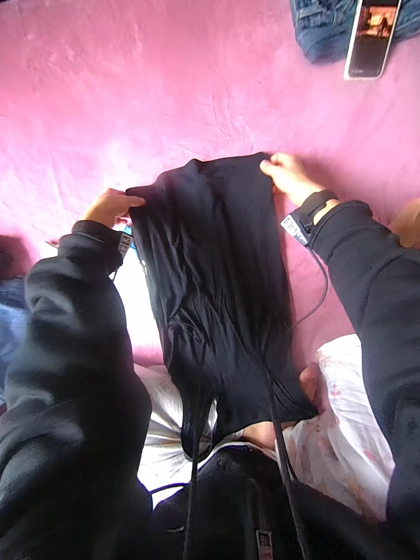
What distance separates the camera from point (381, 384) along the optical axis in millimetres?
202

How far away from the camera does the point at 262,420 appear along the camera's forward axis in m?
0.471

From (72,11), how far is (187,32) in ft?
0.881

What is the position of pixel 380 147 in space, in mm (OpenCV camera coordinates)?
(369, -287, 457)

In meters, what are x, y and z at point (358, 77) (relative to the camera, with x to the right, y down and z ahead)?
(0.324, -0.440, 0.461)

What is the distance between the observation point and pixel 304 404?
0.461 meters

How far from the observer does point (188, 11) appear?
46.4 centimetres

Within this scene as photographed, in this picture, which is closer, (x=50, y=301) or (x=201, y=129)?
(x=50, y=301)

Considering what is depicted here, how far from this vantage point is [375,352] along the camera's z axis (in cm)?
21.7

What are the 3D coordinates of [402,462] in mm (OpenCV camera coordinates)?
(154, 145, 169)

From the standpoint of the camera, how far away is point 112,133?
48.6cm

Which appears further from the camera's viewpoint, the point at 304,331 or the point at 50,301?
the point at 304,331

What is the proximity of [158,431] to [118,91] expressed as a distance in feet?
2.423

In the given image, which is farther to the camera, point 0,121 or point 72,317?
point 0,121

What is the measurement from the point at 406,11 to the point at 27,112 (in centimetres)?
83.1

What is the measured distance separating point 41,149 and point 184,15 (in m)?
0.437

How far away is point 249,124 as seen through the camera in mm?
475

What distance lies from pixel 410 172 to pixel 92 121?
0.719 m

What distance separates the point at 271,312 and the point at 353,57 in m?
0.570

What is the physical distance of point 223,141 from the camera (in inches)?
18.72

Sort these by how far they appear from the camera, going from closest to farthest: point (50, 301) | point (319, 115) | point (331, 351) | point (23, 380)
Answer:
point (23, 380), point (50, 301), point (331, 351), point (319, 115)

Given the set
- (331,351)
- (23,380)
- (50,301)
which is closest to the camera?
(23,380)

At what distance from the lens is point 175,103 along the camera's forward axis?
1.564 ft
